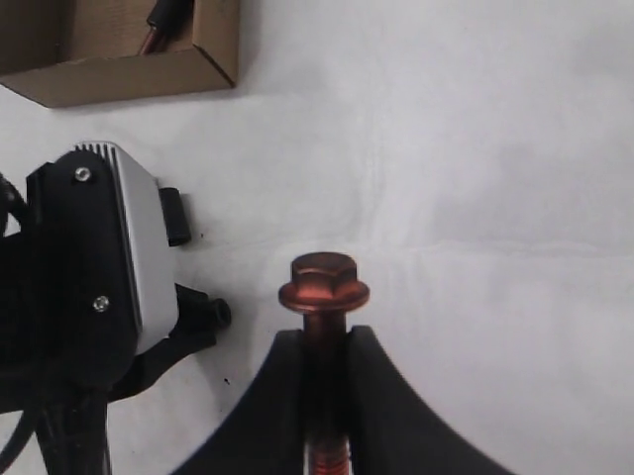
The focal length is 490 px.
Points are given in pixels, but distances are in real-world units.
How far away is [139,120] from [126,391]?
193mm

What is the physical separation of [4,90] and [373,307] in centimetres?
32.3

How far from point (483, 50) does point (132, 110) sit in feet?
0.764

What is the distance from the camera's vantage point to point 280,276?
291 mm

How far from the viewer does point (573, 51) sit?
10.61 inches

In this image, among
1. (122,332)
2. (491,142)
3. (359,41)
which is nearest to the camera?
(122,332)

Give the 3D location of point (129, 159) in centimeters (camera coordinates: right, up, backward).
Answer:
(-6.2, 2.0, -15.9)

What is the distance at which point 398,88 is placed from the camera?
292 mm

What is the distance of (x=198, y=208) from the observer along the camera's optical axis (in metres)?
0.313

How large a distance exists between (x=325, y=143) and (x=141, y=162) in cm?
12.9

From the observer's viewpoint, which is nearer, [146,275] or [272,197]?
[146,275]

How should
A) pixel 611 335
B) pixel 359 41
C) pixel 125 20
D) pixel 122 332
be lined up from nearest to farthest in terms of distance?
pixel 122 332 → pixel 611 335 → pixel 359 41 → pixel 125 20

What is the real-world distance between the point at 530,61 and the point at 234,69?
0.178m

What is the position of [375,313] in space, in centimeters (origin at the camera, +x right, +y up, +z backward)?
(3.1, -5.2, -27.2)

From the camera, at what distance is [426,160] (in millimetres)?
280

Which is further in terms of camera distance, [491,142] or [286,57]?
[286,57]

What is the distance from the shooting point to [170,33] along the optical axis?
336 mm

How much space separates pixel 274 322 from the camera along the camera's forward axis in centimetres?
28.7

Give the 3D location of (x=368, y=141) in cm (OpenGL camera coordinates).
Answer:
(2.8, 4.7, -29.1)

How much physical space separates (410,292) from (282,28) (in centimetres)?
18.8

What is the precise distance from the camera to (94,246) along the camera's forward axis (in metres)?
0.149

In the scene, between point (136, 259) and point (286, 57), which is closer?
point (136, 259)

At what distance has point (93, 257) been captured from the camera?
0.149 meters
